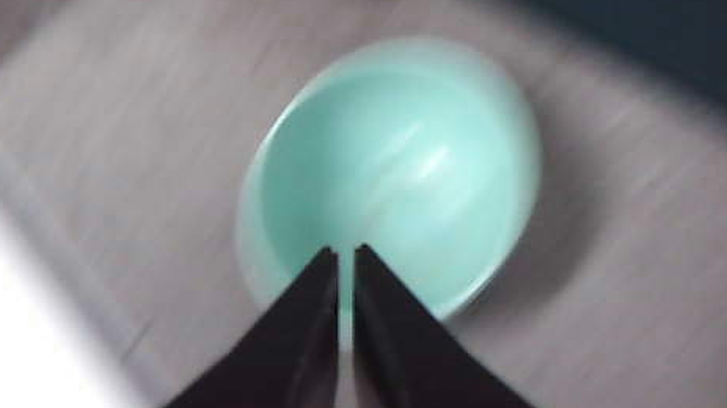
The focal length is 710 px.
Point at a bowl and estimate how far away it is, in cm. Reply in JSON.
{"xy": [404, 153], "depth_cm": 34.8}
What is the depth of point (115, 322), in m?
0.362
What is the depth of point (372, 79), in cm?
32.7
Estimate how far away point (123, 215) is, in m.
0.391
